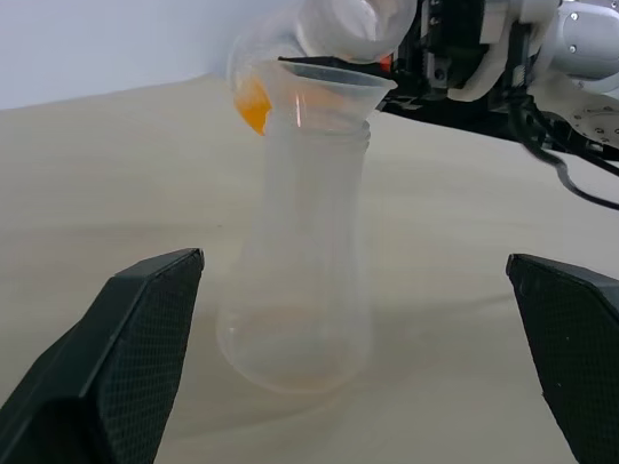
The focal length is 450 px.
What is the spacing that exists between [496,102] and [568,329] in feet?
0.555

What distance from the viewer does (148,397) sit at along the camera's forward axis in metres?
0.072

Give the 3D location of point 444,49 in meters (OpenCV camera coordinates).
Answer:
(0.058, -0.079, 0.193)

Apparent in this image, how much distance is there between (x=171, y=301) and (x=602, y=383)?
2.86 inches

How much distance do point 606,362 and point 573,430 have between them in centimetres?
1.5

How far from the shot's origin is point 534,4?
18.1 centimetres

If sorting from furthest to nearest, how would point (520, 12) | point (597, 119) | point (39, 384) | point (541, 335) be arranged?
point (597, 119) > point (520, 12) > point (541, 335) > point (39, 384)

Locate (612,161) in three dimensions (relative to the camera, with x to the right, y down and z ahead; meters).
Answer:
(0.211, -0.049, 0.305)

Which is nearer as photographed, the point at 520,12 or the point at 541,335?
the point at 541,335

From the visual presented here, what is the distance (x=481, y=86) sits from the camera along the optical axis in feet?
0.684

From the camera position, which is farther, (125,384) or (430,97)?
(430,97)

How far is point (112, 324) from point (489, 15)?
0.187 meters

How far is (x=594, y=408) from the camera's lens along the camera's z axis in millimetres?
68

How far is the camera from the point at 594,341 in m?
0.069

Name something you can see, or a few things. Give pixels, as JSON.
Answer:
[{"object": "clear wide-mouthed container", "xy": [355, 2]}, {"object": "funnel", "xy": [334, 77]}, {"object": "see-through bottle", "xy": [296, 270]}]

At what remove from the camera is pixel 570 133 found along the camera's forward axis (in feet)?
0.930

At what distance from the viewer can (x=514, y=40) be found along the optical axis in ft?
0.630

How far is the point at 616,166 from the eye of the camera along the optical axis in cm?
29.5
